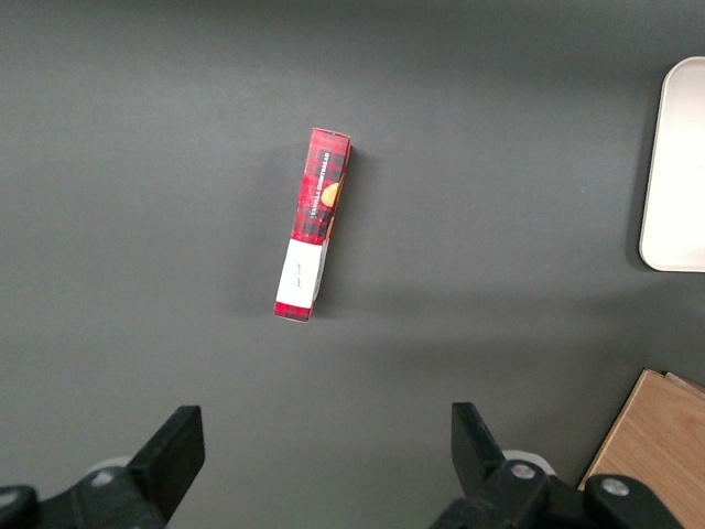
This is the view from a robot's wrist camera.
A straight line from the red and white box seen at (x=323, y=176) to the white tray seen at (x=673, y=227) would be 0.467 meters long.
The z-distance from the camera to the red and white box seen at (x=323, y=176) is 0.449 meters.
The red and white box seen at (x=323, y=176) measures 0.041 meters across.
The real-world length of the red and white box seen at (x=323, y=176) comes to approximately 0.216 meters.
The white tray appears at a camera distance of 0.559 meters.
